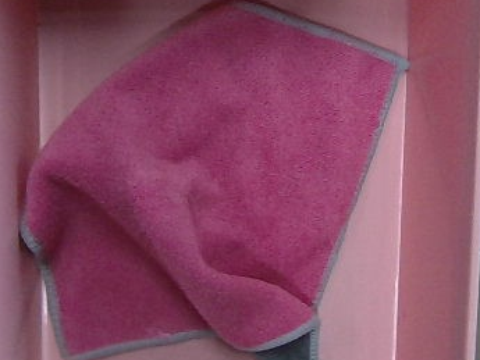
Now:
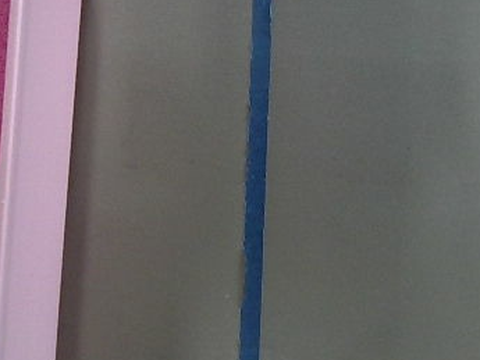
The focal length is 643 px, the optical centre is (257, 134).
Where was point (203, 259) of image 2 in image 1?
out of view
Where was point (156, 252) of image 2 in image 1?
hidden
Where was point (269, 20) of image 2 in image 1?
out of view
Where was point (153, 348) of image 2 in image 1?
hidden
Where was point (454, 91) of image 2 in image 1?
out of view
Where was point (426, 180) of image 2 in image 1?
out of view
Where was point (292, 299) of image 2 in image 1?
out of view
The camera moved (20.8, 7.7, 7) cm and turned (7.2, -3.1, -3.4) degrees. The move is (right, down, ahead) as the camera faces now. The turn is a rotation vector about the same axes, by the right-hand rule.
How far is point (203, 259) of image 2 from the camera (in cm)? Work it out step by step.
Match in image 1: out of view, so can't triangulate
Depth ≈ 32.4 cm
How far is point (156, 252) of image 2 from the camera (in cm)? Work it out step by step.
Match in image 1: hidden, so can't triangulate
Depth ≈ 32.4 cm
